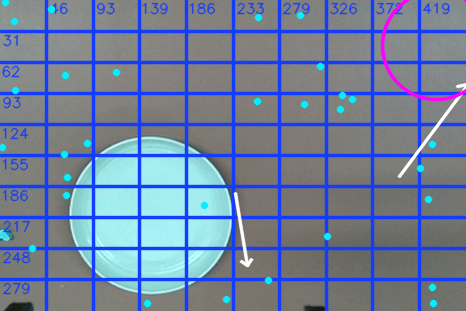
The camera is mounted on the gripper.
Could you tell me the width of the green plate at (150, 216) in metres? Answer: 0.199
